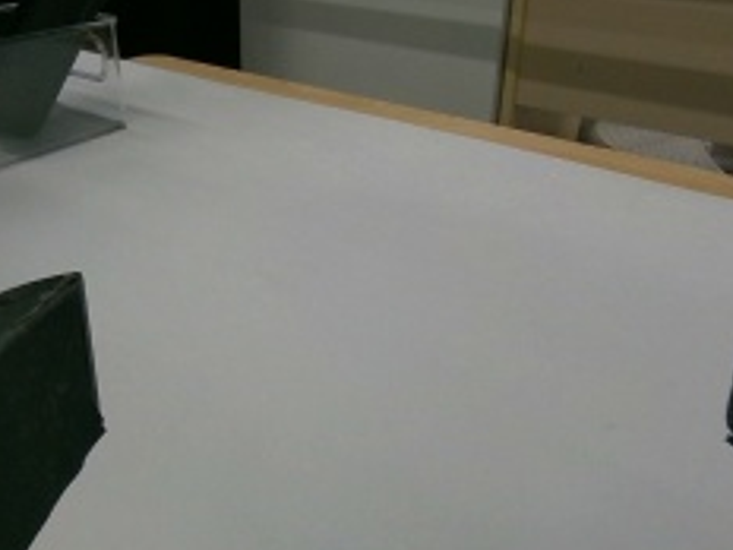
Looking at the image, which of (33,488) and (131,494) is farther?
(131,494)

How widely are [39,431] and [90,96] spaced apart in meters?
0.414

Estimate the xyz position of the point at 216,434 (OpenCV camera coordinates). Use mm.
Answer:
(-49, 52, 223)

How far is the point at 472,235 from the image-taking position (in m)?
0.345

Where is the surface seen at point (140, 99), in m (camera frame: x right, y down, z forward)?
(-0.178, -0.139, 0.534)

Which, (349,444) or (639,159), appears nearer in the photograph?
(349,444)

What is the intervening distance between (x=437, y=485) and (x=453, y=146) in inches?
11.22

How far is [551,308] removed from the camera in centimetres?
29.0

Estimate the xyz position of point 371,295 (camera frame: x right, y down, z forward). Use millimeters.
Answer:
(2, 9, 295)

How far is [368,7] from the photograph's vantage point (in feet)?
5.330

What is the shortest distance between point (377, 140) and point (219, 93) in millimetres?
168

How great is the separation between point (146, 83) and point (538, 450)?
48.3cm

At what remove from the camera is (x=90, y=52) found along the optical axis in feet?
1.409

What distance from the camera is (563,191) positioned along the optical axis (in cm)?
39.2

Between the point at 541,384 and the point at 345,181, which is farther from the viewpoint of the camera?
the point at 345,181

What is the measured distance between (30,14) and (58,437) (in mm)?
457

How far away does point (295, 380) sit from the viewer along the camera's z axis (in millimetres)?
246

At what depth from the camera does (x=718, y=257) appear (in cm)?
33.0

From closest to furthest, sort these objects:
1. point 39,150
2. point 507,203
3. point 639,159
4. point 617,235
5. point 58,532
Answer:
point 58,532 → point 617,235 → point 507,203 → point 39,150 → point 639,159

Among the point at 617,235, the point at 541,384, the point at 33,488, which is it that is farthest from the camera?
the point at 617,235

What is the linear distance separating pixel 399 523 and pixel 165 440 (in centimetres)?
7.9

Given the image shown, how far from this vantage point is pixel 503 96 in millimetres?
1545

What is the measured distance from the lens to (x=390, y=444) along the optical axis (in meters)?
0.221
